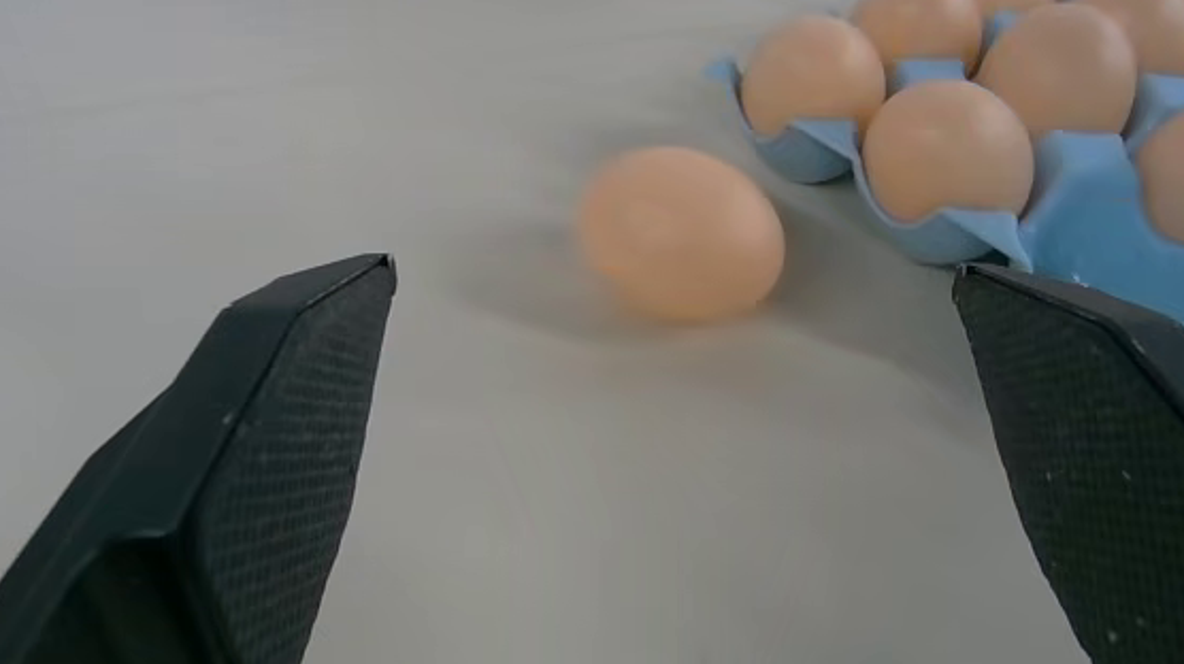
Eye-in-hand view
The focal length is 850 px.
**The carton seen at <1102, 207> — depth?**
Around 7.5 in.

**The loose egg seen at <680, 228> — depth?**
Around 7.0 in.

